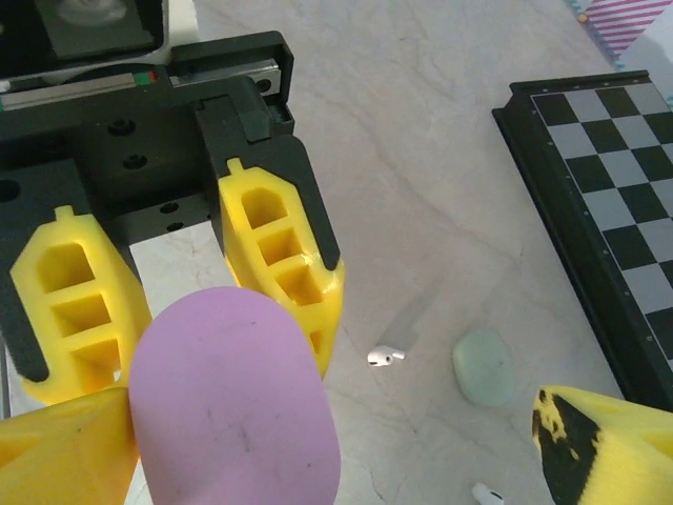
Would cropping away the left half of the photo leave the pale green pebble-shaped case near (484, 366) in it? yes
Of the left or right border of the picture, which does the pale green pebble-shaped case near (484, 366) sit nearer to? right
